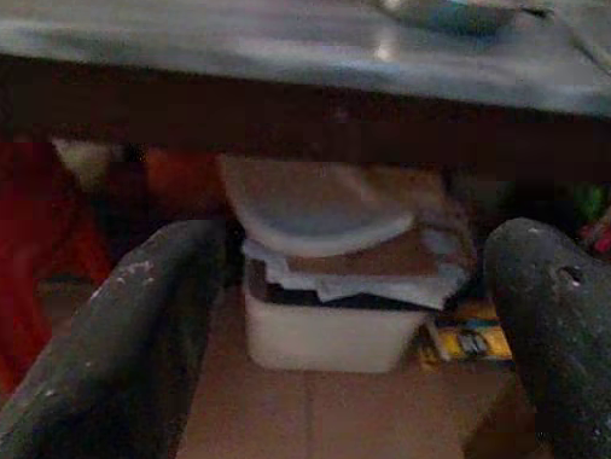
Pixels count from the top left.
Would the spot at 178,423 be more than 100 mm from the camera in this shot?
No.
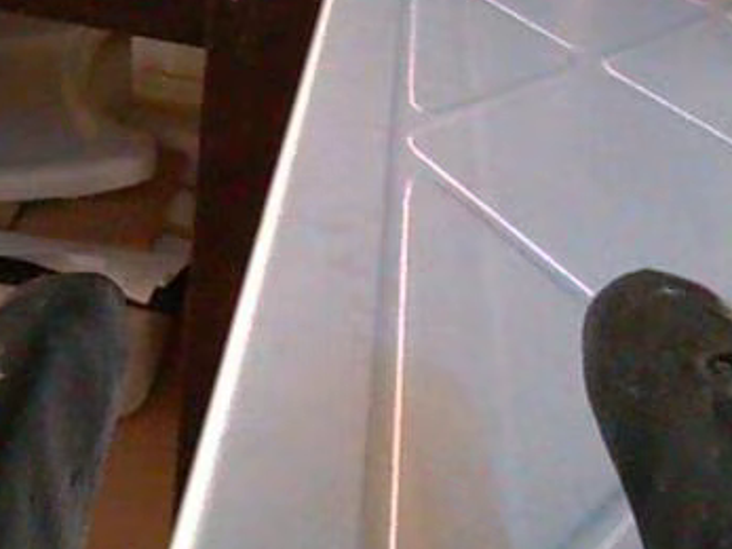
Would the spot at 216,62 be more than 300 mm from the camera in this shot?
Yes.
